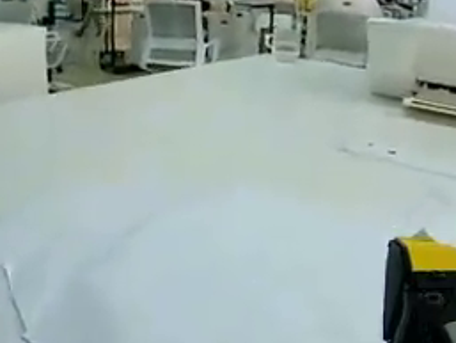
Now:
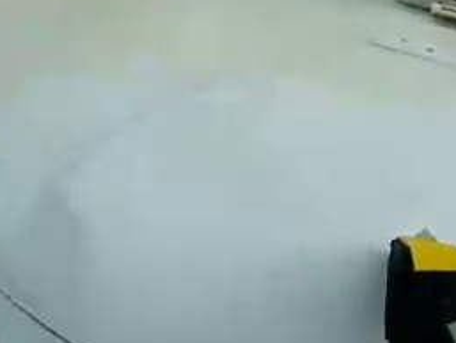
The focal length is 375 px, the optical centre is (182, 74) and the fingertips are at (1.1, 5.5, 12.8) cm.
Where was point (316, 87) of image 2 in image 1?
[287, 200]
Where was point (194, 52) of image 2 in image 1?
[187, 164]
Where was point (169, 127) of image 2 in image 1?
[167, 237]
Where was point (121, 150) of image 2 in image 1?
[129, 257]
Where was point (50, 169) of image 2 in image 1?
[65, 273]
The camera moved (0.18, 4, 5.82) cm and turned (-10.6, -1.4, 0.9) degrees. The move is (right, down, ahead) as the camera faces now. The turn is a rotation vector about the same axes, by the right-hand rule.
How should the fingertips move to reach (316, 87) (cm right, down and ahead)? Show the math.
Match in image 1: (287, 200)
Lens distortion: too large to triangulate
Estimated depth ≈ 24.1 cm
Right of the camera ≈ 9.0 cm
Down from the camera ≈ 0.9 cm
Offset = (right, down, depth) − fingertips = (9.0, 0.9, 24.1) − (1.1, 5.5, 12.8) = (7.9, -4.6, 11.3) cm
Between the fingers? no
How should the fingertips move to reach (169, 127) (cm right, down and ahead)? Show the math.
Match in image 1: (167, 237)
Lens distortion: too large to triangulate
Estimated depth ≈ 19.3 cm
Right of the camera = (x − centre x) × depth / focal length = (169 − 182) × 19.3 / 375 = -0.7 cm
Down from the camera = (y − centre y) × depth / focal length = (127 − 74) × 19.3 / 375 = 2.7 cm
Offset = (right, down, depth) − fingertips = (-0.7, 2.7, 19.3) − (1.1, 5.5, 12.8) = (-1.8, -2.8, 6.5) cm
Between the fingers? no
